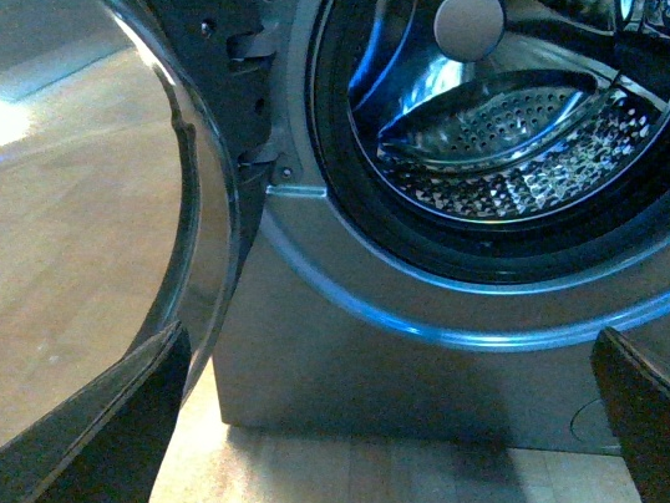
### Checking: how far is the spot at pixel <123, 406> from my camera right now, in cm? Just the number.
7.4

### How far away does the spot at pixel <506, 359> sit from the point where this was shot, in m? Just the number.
0.550

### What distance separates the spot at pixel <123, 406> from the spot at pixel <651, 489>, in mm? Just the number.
87

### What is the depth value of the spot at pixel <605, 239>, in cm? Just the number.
48.2

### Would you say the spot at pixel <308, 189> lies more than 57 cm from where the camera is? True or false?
false

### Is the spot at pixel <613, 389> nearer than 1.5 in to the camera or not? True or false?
false

